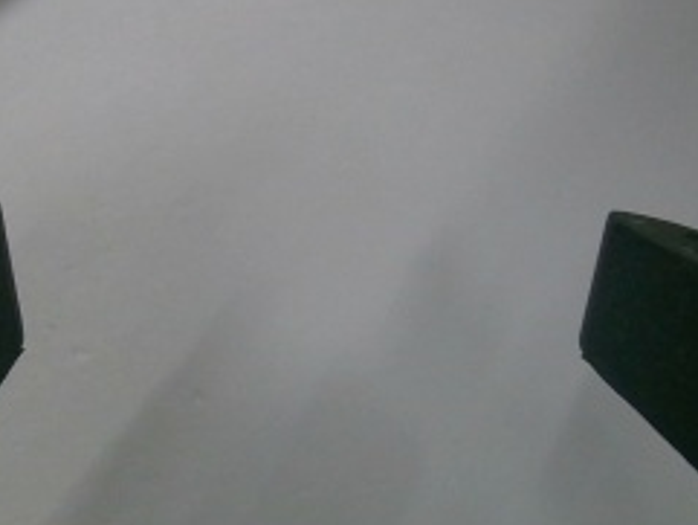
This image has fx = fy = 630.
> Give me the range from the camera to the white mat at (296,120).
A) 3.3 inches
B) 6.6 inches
B
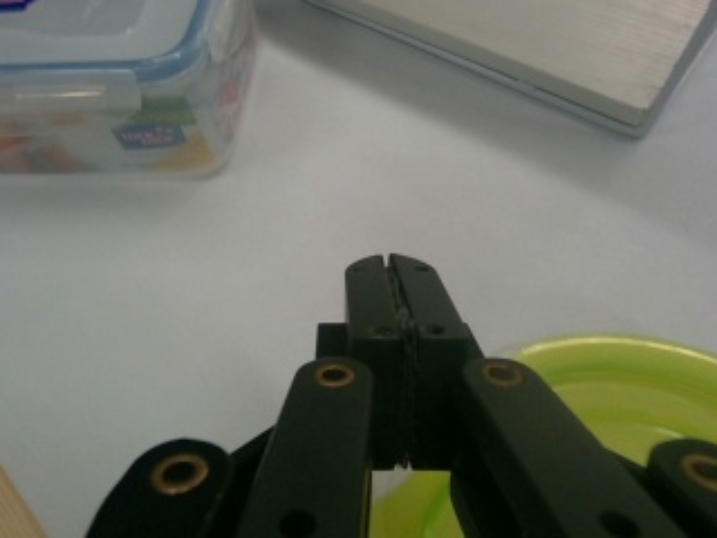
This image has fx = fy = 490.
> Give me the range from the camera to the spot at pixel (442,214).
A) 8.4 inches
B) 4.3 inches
A
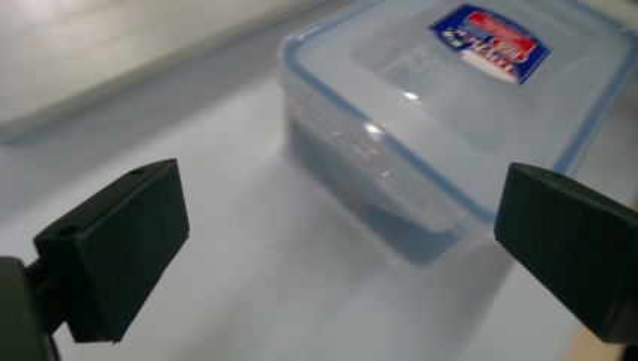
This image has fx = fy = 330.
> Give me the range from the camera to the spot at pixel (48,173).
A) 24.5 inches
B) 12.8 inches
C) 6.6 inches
C
